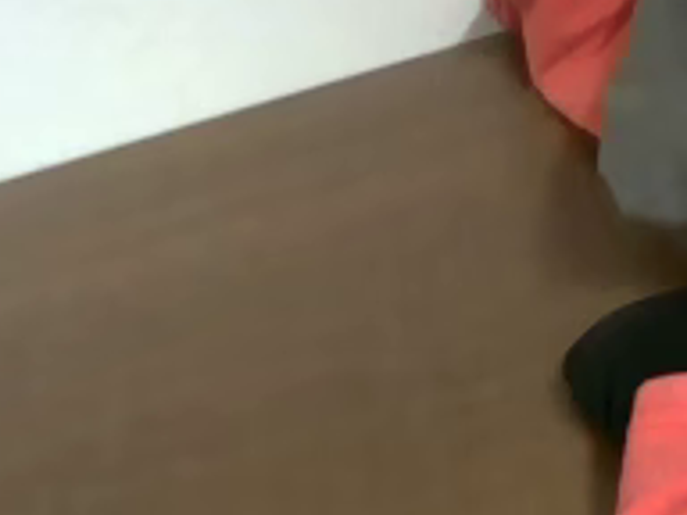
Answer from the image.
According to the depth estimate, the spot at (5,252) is 56.9 centimeters from the camera.
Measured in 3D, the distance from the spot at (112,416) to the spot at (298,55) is 25.6 centimeters.
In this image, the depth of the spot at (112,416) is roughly 43.4 centimeters.
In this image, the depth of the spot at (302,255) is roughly 48.8 centimeters.
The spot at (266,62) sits 62.1 centimeters from the camera.
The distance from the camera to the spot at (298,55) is 62.0 centimeters.
